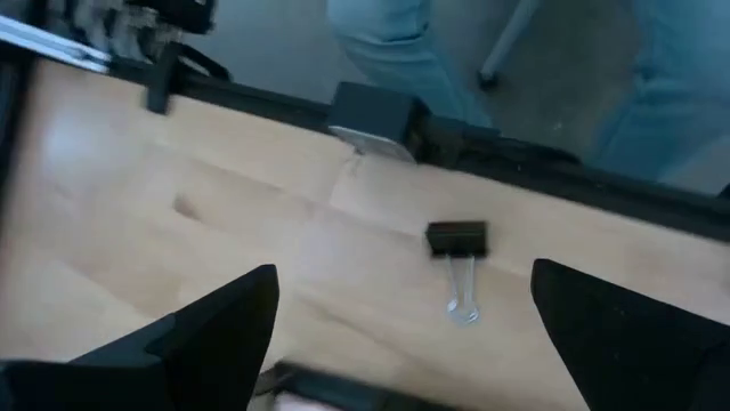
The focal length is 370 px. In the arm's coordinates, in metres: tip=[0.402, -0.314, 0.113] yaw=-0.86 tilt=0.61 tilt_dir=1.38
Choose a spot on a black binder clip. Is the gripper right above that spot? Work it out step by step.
Black binder clip: pixel (457, 238)
Going straight down, the gripper lands at: (462, 263)
Offset right in the image ≈ -0.001 m
Offset up in the image ≈ 0.014 m
Image right, in the arm's axes = (cos(yaw), sin(yaw)) = (cos(-0.86), sin(-0.86)) = (0.652, -0.758)
Image up, in the arm's axes = (-sin(yaw), cos(yaw)) = (0.758, 0.652)
Move = offset right × image right + offset up × image up = -0.001 × (0.652, -0.758) + 0.014 × (0.758, 0.652) = (0.010, 0.010) m
Goal = tip + move = (0.402, -0.314) + (0.010, 0.010) = (0.412, -0.304) m
Length of the move = √(0.010² + 0.010²) = 0.014 m
Lined up (within 0.02 m)? 0.014 < 0.02, so yes
